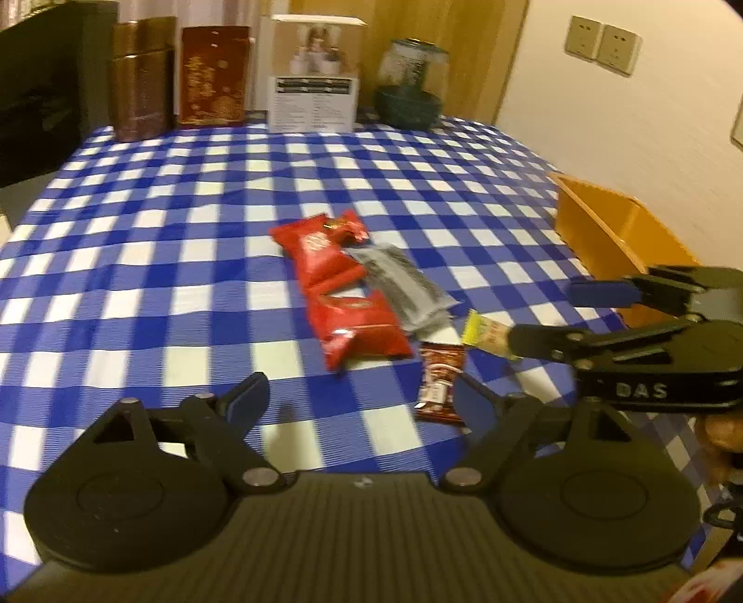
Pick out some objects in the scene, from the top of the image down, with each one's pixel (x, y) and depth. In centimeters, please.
- brown candy wrapper: [214, 59], 39.0 cm
- brown metallic canister: [141, 69], 34.6 cm
- white cardboard box: [313, 85], 44.1 cm
- orange box: [614, 234], 26.7 cm
- red snack packet: [322, 266], 24.5 cm
- silver plastic packet: [417, 302], 22.9 cm
- red snack packet: [344, 327], 19.4 cm
- yellow candy packet: [490, 336], 22.6 cm
- brown candy wrapper: [442, 363], 20.4 cm

